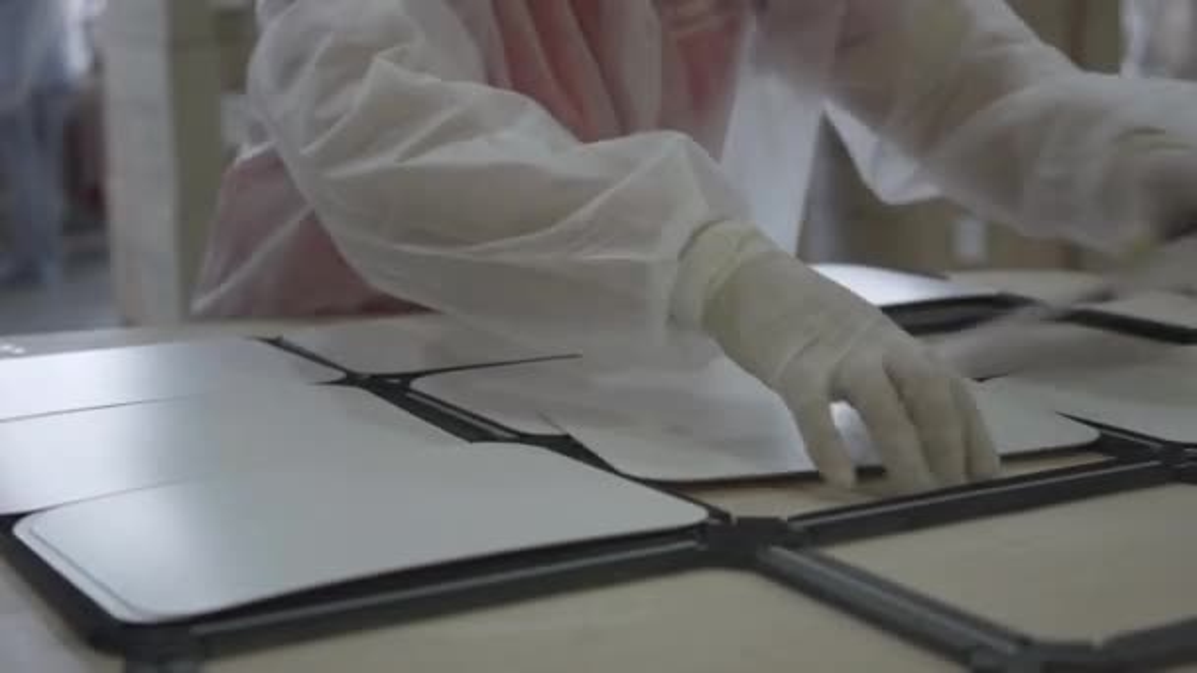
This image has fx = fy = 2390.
In this picture, how far from the camera is the latex glove @ column 831, row 361? [meters]

1.2 m

